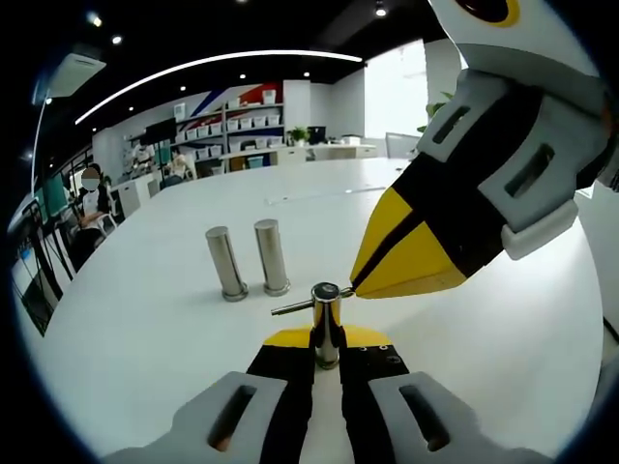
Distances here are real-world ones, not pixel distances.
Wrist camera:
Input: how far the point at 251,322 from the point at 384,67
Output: About 459.1 centimeters.
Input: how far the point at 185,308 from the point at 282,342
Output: About 13.1 centimeters.
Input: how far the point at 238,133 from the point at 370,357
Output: About 541.4 centimeters.
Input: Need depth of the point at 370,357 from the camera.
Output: About 7.1 centimeters.
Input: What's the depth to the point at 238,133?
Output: About 431.9 centimeters.
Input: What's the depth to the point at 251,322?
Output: About 14.6 centimeters.
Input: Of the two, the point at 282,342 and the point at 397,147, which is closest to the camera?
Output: The point at 282,342.
